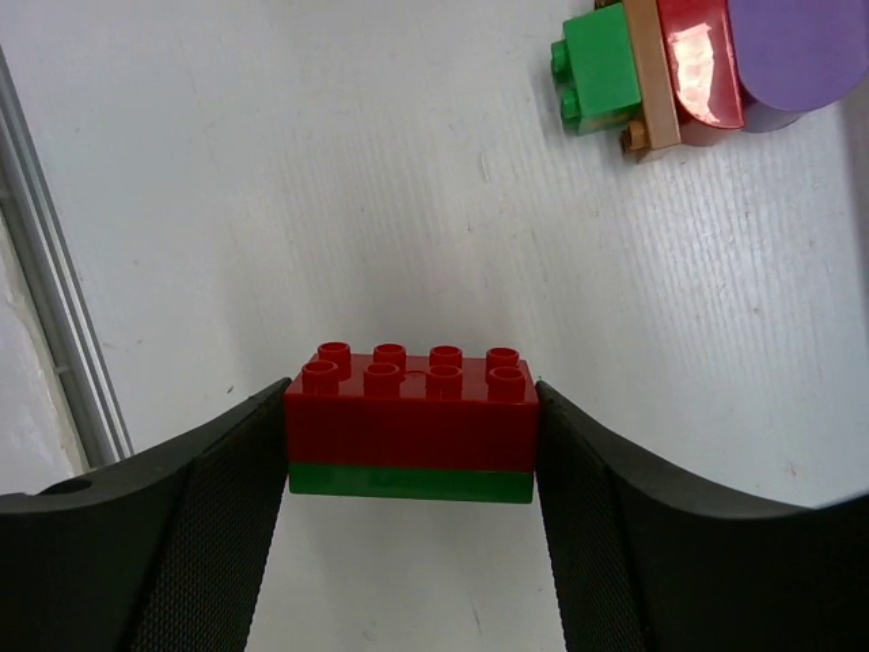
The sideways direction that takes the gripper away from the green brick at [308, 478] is right.
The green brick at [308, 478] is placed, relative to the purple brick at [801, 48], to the left in this shot.
